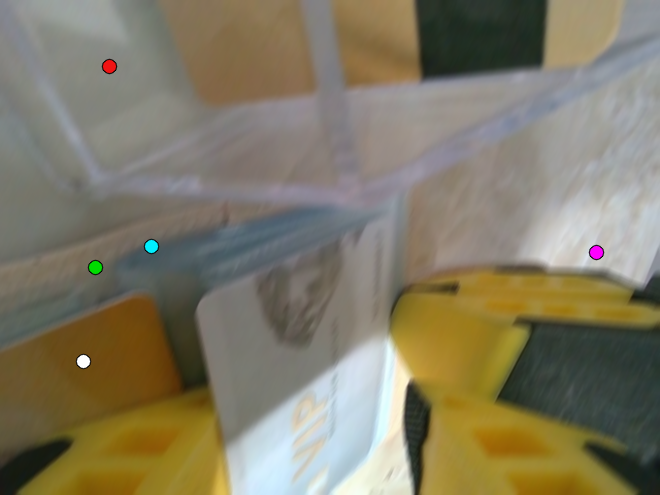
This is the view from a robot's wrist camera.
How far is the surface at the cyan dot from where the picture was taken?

About 2.9 inches.

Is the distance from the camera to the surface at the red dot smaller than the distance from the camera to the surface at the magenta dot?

yes

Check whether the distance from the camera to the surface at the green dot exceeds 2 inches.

yes

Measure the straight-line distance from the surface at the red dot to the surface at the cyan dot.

Around 1.2 inches.

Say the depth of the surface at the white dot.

It's about 2.6 inches away.

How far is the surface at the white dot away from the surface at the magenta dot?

12.0 inches or so.

